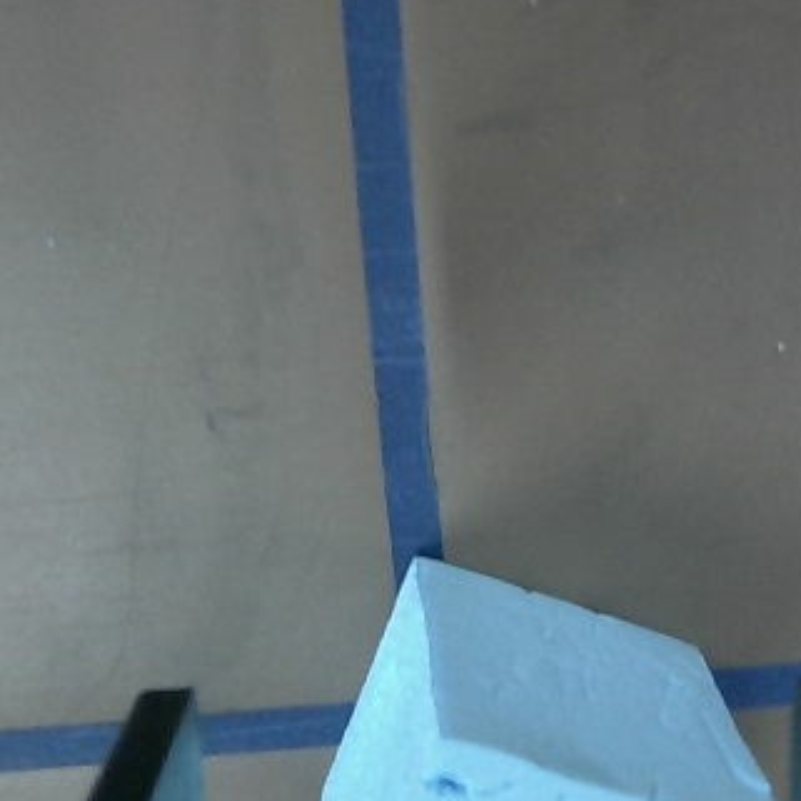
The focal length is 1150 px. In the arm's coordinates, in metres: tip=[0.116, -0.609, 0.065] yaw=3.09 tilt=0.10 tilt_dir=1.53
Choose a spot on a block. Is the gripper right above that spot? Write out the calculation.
Block: at (547, 769)
Spot straight below the gripper: (466, 538)
Error right in the picture ≈ 0.009 m
Error up in the picture ≈ -0.013 m
Picture right, in the arm's axes = (cos(yaw), sin(yaw)) = (cos(3.09), sin(3.09)) = (-0.999, 0.052)
Picture up, in the arm's axes = (-sin(yaw), cos(yaw)) = (-0.052, -0.999)
Move = error right × picture right + error up × picture up = 0.009 × (-0.999, 0.052) + (-0.013) × (-0.052, -0.999) = (-0.008, 0.013) m
Target = tip + move = (0.116, -0.609) + (-0.008, 0.013) = (0.108, -0.596) m
Length of the move = √((-0.008)² + 0.013²) = 0.015 m
Lined up (within 0.02 m)? 0.015 < 0.02, so yes
